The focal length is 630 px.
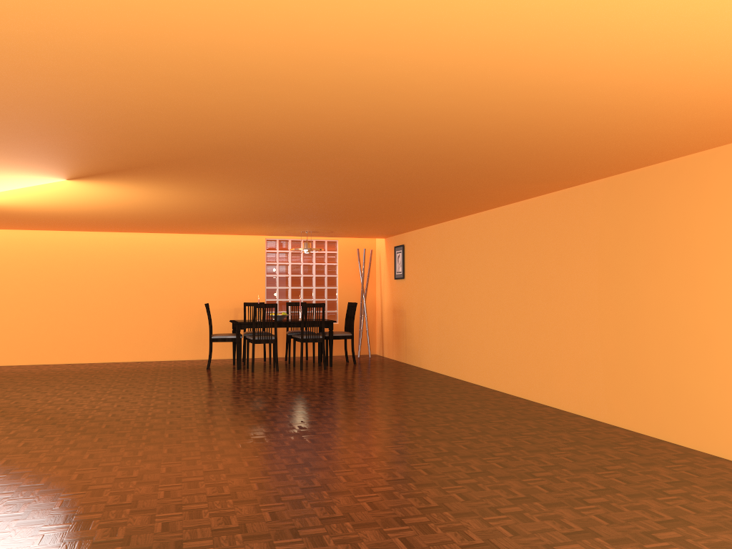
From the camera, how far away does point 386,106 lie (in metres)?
2.75

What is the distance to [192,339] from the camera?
28.9 feet

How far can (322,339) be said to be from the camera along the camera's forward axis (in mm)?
7680

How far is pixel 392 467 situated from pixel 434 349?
13.6 ft

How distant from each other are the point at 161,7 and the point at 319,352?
6.47 metres

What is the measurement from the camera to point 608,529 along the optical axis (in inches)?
95.5

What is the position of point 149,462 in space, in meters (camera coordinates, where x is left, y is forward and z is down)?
(1.17, 3.42, 1.01)

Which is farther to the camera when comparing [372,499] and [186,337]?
[186,337]

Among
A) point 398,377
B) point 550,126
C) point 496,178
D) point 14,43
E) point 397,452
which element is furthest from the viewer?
point 398,377

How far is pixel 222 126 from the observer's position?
10.0 ft

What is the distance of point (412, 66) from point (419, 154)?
4.73 ft

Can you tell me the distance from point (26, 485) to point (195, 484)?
794 mm

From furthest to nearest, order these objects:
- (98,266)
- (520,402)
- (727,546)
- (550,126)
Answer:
(98,266) > (520,402) > (550,126) > (727,546)

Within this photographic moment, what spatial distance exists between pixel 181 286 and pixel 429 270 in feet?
11.6

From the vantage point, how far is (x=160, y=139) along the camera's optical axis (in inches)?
130

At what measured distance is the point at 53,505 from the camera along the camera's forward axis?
8.93ft

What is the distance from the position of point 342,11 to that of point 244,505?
6.60 ft

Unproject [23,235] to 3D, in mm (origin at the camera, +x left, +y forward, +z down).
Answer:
(4460, 8249, -507)

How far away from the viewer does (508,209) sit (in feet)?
18.9

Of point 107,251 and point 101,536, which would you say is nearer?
point 101,536

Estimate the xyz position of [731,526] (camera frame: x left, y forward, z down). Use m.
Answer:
(-1.41, 2.45, 0.97)

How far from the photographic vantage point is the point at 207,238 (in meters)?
8.91
